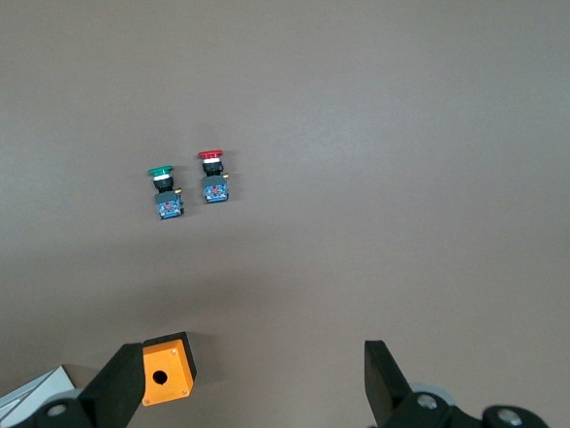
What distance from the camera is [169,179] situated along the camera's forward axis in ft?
1.877

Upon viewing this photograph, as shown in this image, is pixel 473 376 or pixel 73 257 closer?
pixel 73 257

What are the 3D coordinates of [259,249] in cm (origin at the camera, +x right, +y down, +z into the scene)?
(-4.2, 5.8, 60.8)

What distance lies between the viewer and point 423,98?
1.940ft

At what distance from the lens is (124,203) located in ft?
1.945

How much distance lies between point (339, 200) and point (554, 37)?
1.383 feet

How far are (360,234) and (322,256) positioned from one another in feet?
0.233

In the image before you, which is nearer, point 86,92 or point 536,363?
point 86,92

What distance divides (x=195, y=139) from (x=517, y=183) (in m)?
0.523

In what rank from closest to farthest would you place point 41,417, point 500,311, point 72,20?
point 41,417, point 72,20, point 500,311

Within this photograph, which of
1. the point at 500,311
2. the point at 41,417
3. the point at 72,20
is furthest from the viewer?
the point at 500,311

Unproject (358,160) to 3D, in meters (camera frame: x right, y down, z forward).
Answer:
(0.116, -0.085, 0.598)

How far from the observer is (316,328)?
62.5cm

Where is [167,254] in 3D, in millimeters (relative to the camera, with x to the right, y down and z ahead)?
(-191, 66, 604)

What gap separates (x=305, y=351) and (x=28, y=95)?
0.602 m

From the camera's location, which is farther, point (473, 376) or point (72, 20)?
point (473, 376)

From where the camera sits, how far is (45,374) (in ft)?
2.020

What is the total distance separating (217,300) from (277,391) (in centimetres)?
18.8

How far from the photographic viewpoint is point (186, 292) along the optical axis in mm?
611

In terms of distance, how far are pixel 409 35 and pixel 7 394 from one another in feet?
2.883

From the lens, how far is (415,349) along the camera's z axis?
63.4cm

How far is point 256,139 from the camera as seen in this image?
59.0 centimetres

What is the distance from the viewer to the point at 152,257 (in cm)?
60.3
